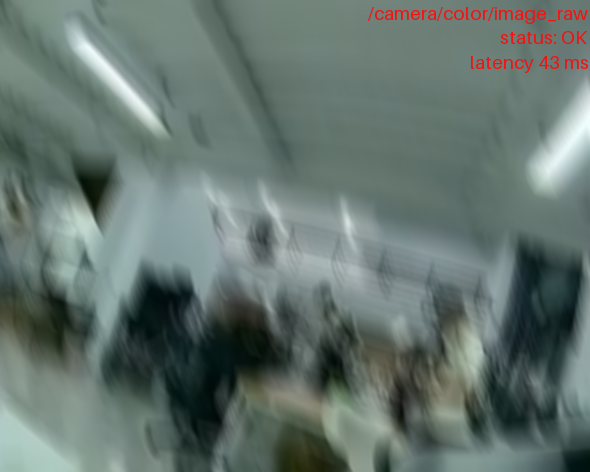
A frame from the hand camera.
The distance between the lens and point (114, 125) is 12.4 feet.
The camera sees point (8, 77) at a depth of 10.7 feet.
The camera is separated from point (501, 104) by 7.4 feet.
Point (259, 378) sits 7.4 feet from the camera.
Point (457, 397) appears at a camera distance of 6.1 feet.
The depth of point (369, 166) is 11.7 feet.
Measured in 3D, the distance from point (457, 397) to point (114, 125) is 14.0 feet.
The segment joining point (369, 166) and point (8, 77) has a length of 14.1 feet.
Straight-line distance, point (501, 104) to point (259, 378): 8.2 feet.
